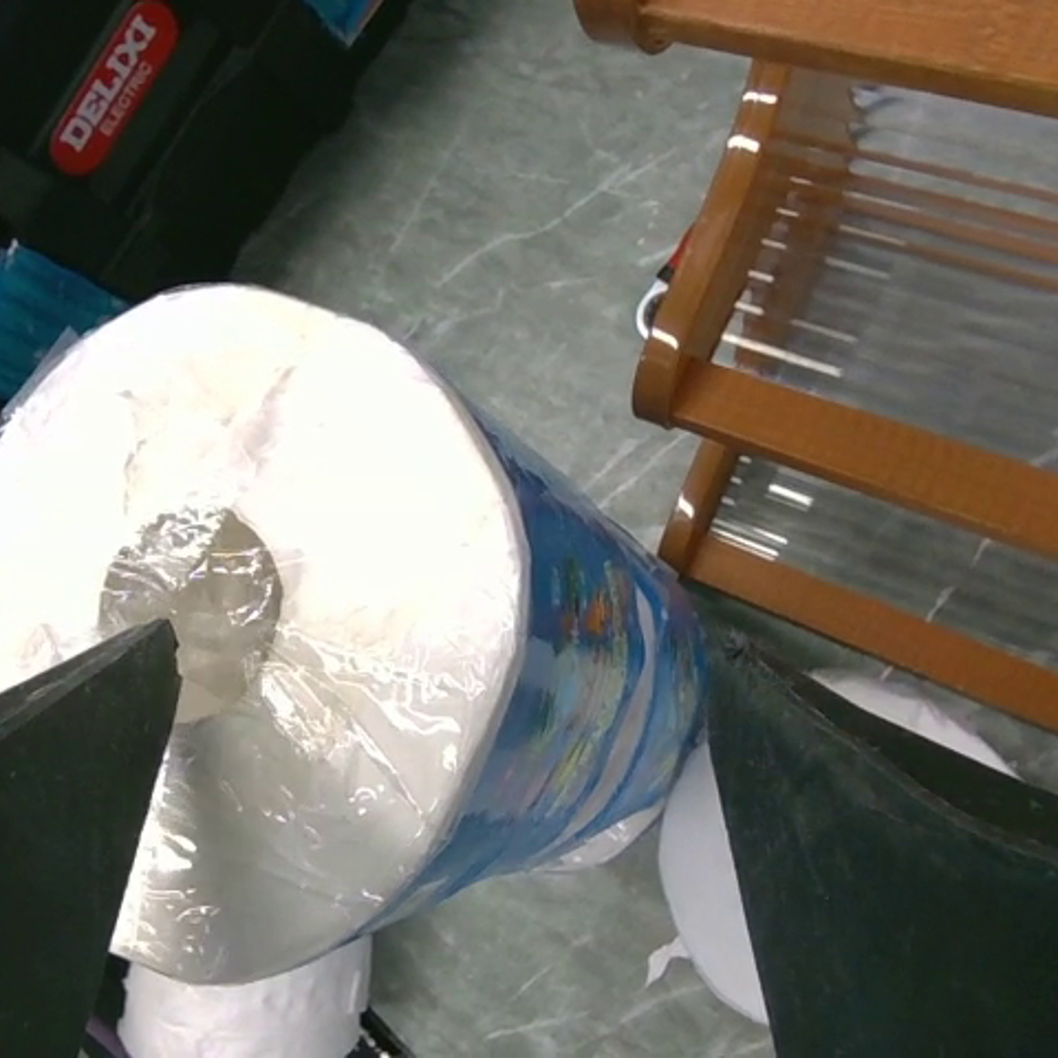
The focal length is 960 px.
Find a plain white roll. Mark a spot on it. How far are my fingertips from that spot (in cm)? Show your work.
Where the fingertips would meet: pixel (432, 645), depth ≈ 14.9 cm
Plain white roll: pixel (285, 1015), depth ≈ 37.8 cm
Ahead = object depth − fingertip depth = 37.8 − 14.9 = 22.9 cm
Right of the fingertips ≈ -6.7 cm
Down from the fingertips ≈ 17.6 cm
Straight-line distance = √(ahead² + right² + down²) = √(22.9² + (-6.7)² + 17.6²) = 29.6 cm
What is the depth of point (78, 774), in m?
0.11
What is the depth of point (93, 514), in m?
0.16
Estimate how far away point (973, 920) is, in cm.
6.6
